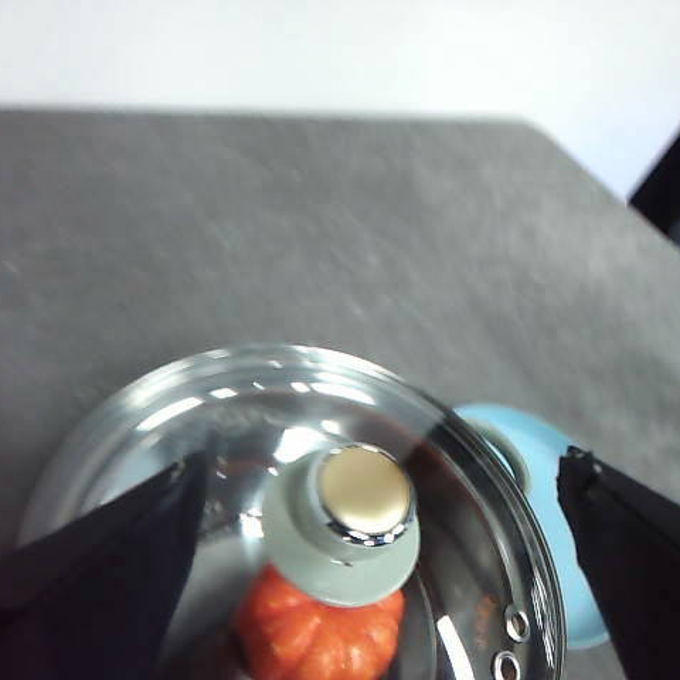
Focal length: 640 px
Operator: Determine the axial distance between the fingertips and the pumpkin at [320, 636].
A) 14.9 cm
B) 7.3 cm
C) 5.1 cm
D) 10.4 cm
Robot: D) 10.4 cm
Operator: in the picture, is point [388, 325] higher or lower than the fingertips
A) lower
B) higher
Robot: B) higher
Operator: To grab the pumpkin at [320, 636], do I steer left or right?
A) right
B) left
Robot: B) left
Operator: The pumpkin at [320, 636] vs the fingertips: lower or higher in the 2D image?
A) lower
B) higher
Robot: A) lower
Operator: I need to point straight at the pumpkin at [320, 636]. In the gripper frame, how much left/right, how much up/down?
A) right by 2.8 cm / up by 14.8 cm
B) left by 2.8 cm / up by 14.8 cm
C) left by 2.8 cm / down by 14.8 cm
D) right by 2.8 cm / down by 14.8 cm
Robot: C) left by 2.8 cm / down by 14.8 cm
